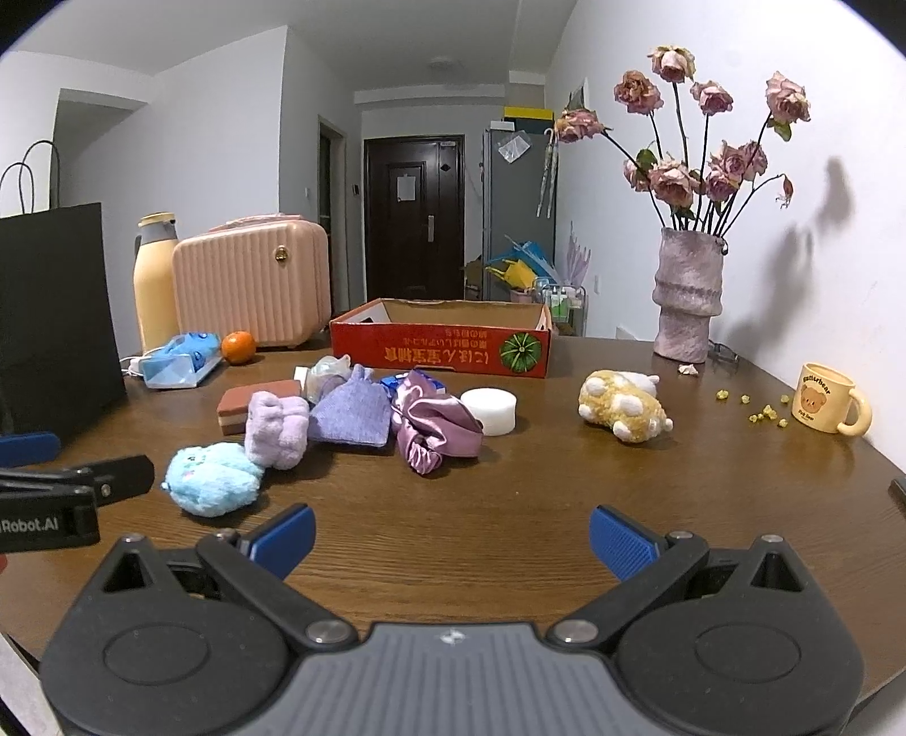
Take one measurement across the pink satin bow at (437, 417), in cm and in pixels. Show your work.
True size ≈ 6.9 cm
Edge pixels: (401, 452), (458, 399)
Size in the image = √((458 - 401)² + (452 - 399)²) = 78 px
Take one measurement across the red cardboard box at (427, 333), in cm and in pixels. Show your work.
True size ≈ 32.6 cm
Edge pixels: (330, 328), (549, 341)
Size in the image = √((549 - 330)² + (341 - 328)²) = 219 px
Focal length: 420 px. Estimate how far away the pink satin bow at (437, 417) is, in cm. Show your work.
Distance from the camera = focal length × true size / size in the image = 420 × 6.9 / 78 = 37.2 cm
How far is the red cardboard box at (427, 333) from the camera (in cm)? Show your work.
Distance from the camera = focal length × true size / size in the image = 420 × 32.6 / 219 = 62.5 cm
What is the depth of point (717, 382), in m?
0.599
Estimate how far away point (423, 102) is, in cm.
391.2
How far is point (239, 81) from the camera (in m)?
2.109
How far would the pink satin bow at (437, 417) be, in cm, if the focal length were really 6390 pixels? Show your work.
Distance from the camera = focal length × true size / size in the image = 6390 × 6.9 / 78 = 565.3 cm
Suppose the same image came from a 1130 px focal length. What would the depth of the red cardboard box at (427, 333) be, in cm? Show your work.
Distance from the camera = focal length × true size / size in the image = 1130 × 32.6 / 219 = 168.2 cm
